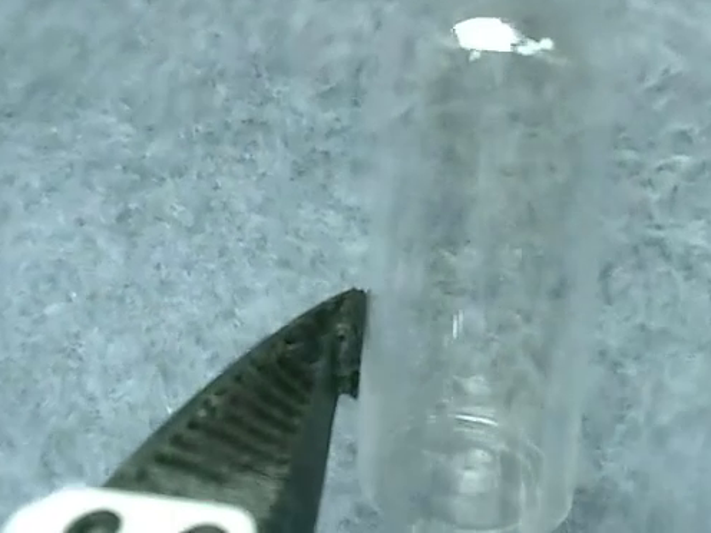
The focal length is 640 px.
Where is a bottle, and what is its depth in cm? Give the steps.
Pixel: (488, 118)
Endpoints: (371, 187), (599, 194)
Apparent size = sqrt((599 - 371)^2 + (194 - 187)^2) = 228 px
Physical size: about 4.9 cm
Distance from the camera = focal length * physical size / apparent size = 640 * 4.9 / 228 = 13.8 cm
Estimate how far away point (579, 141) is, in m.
0.135
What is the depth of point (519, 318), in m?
0.144
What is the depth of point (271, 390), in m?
0.110
